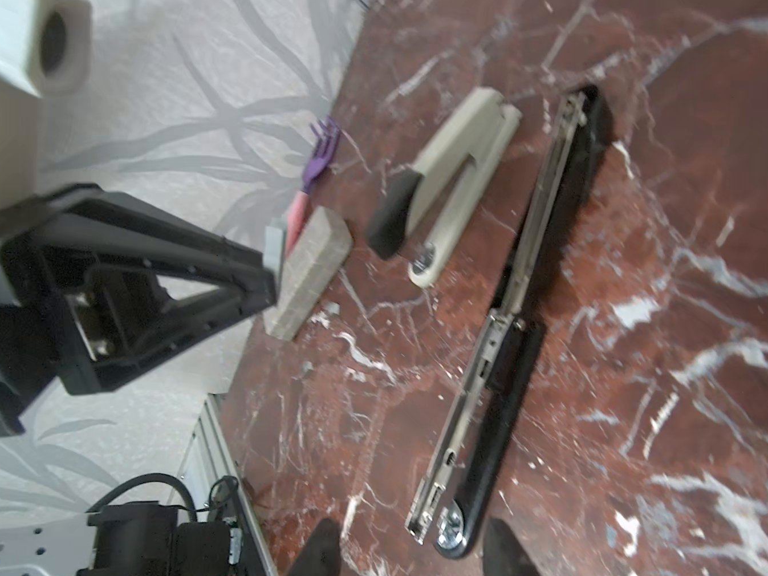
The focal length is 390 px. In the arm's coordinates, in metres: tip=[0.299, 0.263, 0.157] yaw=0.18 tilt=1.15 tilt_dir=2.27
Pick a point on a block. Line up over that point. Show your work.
Block: at (323, 245)
Spot straight below the gripper: (630, 524)
Offset right in the picture ≈ -0.251 m
Offset up in the picture ≈ 0.264 m
Picture right, in the arm's axes = (cos(yaw), sin(yaw)) = (cos(0.18), sin(0.18)) = (0.984, 0.179)
Picture up, in the arm's axes = (-sin(yaw), cos(yaw)) = (-0.179, 0.984)
Move = offset right × picture right + offset up × picture up = -0.251 × (0.984, 0.179) + 0.264 × (-0.179, 0.984) = (-0.294, 0.215) m
Target = tip + move = (0.299, 0.263) + (-0.294, 0.215) = (0.005, 0.478) m
Distance to move = √((-0.294)² + 0.215²) = 0.364 m
Already lined up (within 0.02 m)? 0.364 ≥ 0.02, so no
